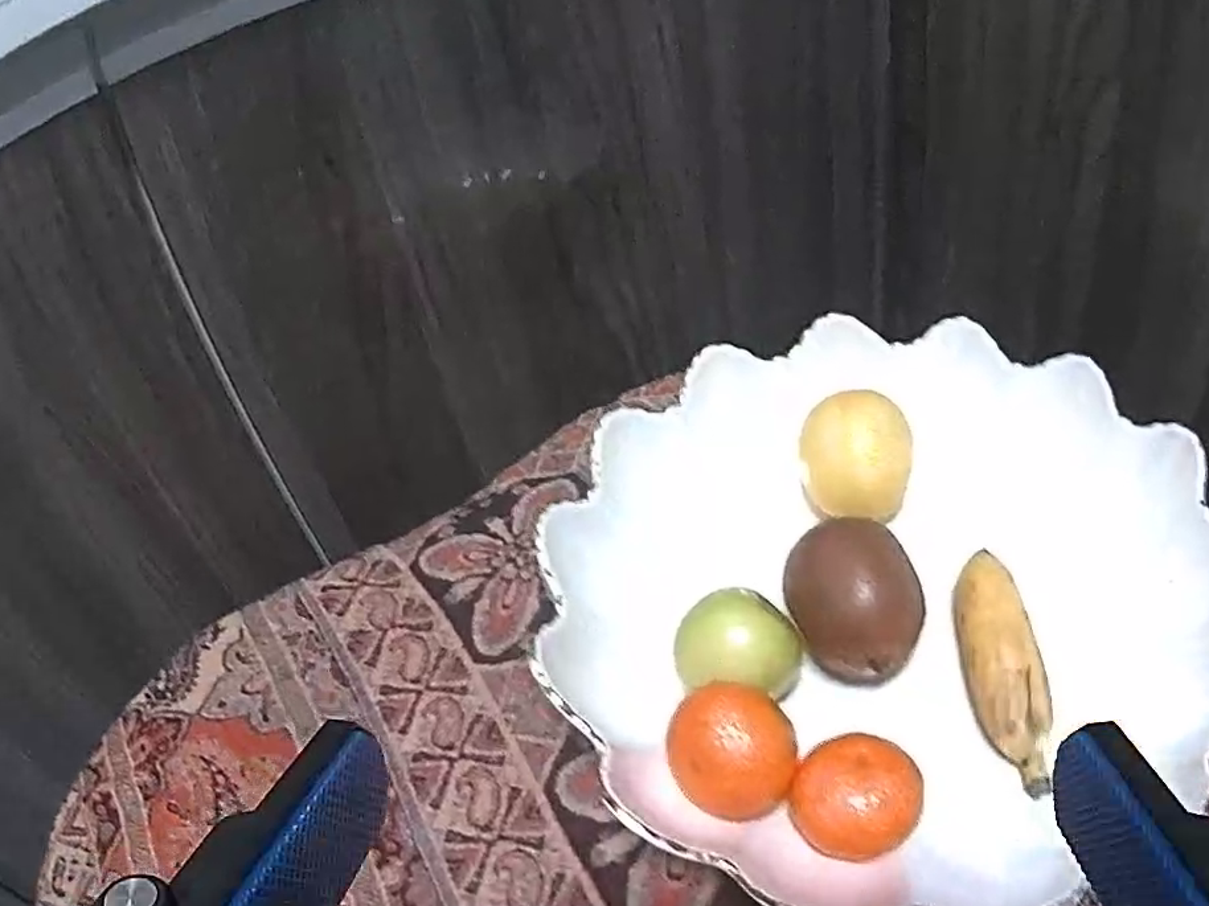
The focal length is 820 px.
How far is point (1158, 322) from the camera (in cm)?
40.6
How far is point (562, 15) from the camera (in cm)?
35.2
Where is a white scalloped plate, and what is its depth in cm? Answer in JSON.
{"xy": [1136, 586], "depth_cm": 32.0}
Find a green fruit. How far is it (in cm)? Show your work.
Position in the image: (732, 639)
Endpoints: (676, 635), (802, 647)
Size in pixels = sqrt((802 - 676)^2 + (647 - 635)^2) = 127 px
Actual size: about 4.6 cm
Depth = focal length * actual size / size in pixels = 820 * 4.6 / 127 = 29.7 cm
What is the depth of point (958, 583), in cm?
33.4
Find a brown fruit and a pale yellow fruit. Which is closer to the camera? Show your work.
Brown fruit: pixel (849, 586), depth: about 29.6 cm
Pale yellow fruit: pixel (857, 437), depth: about 35.4 cm
Comparison: 29.6 < 35.4
Closer to the camera: brown fruit
